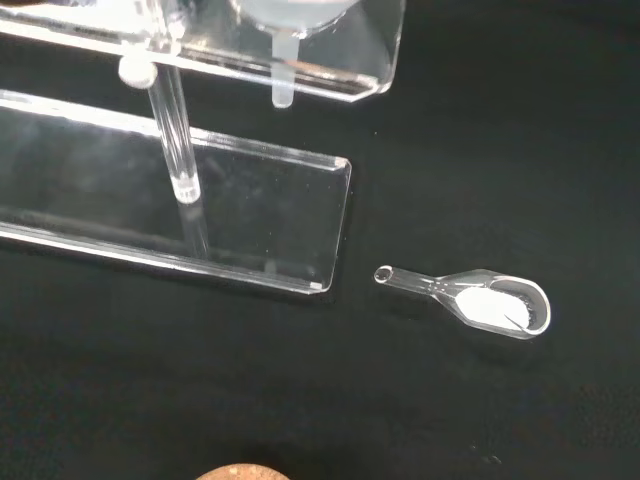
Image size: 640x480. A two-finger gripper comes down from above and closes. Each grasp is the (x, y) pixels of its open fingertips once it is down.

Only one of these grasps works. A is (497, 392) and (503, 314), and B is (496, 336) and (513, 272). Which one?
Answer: B

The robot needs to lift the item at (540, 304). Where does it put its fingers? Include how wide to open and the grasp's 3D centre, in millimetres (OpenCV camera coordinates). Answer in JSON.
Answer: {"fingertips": [[480, 332], [493, 265]], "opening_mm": 46, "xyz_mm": [101, 35, 377]}

